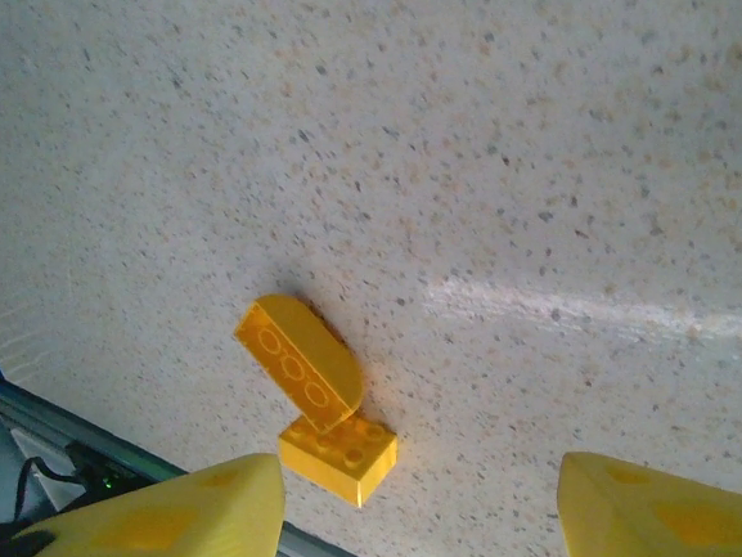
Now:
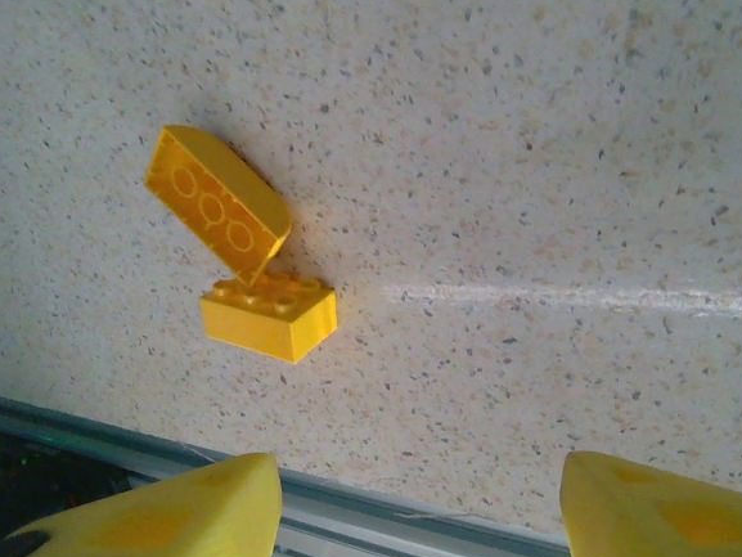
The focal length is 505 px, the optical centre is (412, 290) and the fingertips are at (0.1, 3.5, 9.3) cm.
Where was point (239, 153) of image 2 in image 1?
[318, 312]
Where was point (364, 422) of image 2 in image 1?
[414, 535]
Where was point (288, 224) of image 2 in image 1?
[360, 391]
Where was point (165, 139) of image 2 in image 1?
[254, 308]
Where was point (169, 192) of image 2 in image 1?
[254, 345]
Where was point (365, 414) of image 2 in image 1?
[415, 530]
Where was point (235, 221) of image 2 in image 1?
[313, 383]
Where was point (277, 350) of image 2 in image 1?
[344, 494]
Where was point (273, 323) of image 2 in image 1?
[342, 475]
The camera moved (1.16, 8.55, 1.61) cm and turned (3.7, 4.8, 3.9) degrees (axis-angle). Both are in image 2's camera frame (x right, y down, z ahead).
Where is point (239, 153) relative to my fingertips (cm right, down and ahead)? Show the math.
In image 1: (318, 312)
Lens distortion: small
Without the rotation = (318, 312) rotated by (-3.7, -4.8, -3.9) degrees = (276, 354)
Parallax in y = 354 - 153 = 201 px
Pixels from centre = 354 - 290 = 64 px
Depth = (focal length * move down - pixels from centre * move ahead) / parallax = (505 * 8.55 - 64 * 1.61) / 201 = (4317.75 - 103.04) / 201 = 4214.71 / 201 = 21.0 cm
Right of the camera = (x - centre x) * depth / focal length = (239 - 412) * 21.0 / 505 = -7.2 cm
Down from the camera = (y - centre y) * depth / focal length = (153 - 290) * 21.0 / 505 = -5.7 cm
Offset = (right, down, depth) - fingertips = (-7.2, -5.7, 21.0) - (0.1, 3.5, 9.3) = (-7.3, -9.2, 11.7) cm
Would the fingertips close on that exact spot? no
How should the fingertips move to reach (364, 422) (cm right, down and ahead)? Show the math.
In image 1: (414, 535)
Lens distortion: small
Without the rotation = (414, 535) rotated by (-3.7, -4.8, -3.9) degrees = (389, 578)
Parallax in y = 578 - 422 = 156 px
Pixels from centre = 578 - 290 = 288 px
Depth = (focal length * move down - pixels from centre * move ahead) / parallax = (505 * 8.55 - 288 * 1.61) / 156 = (4317.75 - 463.68) / 156 = 3854.07 / 156 = 24.7 cm
Right of the camera = (x - centre x) * depth / focal length = (364 - 412) * 24.7 / 505 = -2.3 cm
Down from the camera = (y - centre y) * depth / focal length = (422 - 290) * 24.7 / 505 = 6.5 cm
Offset = (right, down, depth) - fingertips = (-2.3, 6.5, 24.7) - (0.1, 3.5, 9.3) = (-2.4, 3.0, 15.4) cm
Would the fingertips close on that exact spot? no
